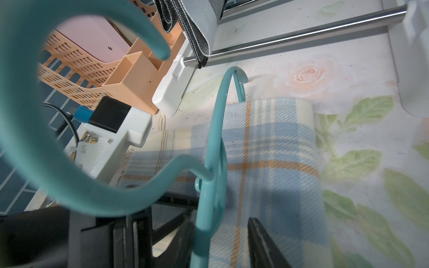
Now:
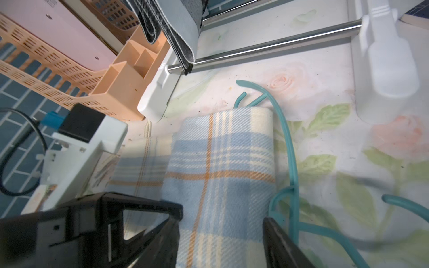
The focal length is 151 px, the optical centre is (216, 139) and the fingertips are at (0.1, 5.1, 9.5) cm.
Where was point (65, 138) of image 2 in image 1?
[95, 129]
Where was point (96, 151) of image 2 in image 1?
[123, 142]
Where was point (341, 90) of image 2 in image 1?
[381, 82]
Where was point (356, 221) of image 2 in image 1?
[412, 223]
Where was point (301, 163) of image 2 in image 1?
[339, 159]
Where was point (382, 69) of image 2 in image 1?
out of view
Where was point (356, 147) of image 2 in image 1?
[404, 142]
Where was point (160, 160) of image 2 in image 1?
[179, 154]
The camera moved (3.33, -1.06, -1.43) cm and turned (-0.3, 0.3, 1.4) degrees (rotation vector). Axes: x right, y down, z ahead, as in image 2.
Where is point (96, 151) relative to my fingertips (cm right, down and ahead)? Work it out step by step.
Same point in image 1: (123, 142)
Lens distortion: small
Without the rotation = (123, 142) rotated by (0.3, -0.3, -1.4) degrees = (122, 144)
Parallax in x = 122 − 96 = 26 px
Pixels from centre = 122 − 216 = -94 px
Depth = (focal length × move right − pixels from centre × move ahead) ÷ parallax = (151 × 3.33 − (-94) × (-1.43)) ÷ 26 = (502.83 − 134.42) ÷ 26 = 368.41 ÷ 26 = 14.2 cm
Right of the camera = (x − centre x) × depth ÷ focal length = (96 − 216) × 14.2 ÷ 151 = -11.3 cm
Down from the camera = (y − centre y) × depth ÷ focal length = (151 − 139) × 14.2 ÷ 151 = 1.1 cm
From the fingertips = (right, down, depth) − fingertips = (-11.3, 1.1, 14.2) − (0.1, 5.1, 9.5) = (-11.4, -4.0, 4.7) cm
Between the fingers? no
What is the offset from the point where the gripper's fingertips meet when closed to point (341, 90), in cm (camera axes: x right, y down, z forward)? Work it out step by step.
Same point in image 1: (381, 82)
Lens distortion: small
Without the rotation = (381, 82) rotated by (0.3, -0.3, -1.4) degrees = (378, 77)
Parallax in x = 378 − 341 = 37 px
Pixels from centre = 378 − 216 = 162 px
Depth = (focal length × move right − pixels from centre × move ahead) ÷ parallax = (151 × 3.33 − 162 × (-1.43)) ÷ 37 = (502.83 − (-231.66)) ÷ 37 = 734.49 ÷ 37 = 19.9 cm
Right of the camera ≈ 16.5 cm
Down from the camera ≈ -6.0 cm
From the fingertips = (right, down, depth) − fingertips = (16.5, -6.0, 19.9) − (0.1, 5.1, 9.5) = (16.4, -11.1, 10.4) cm
Between the fingers? no
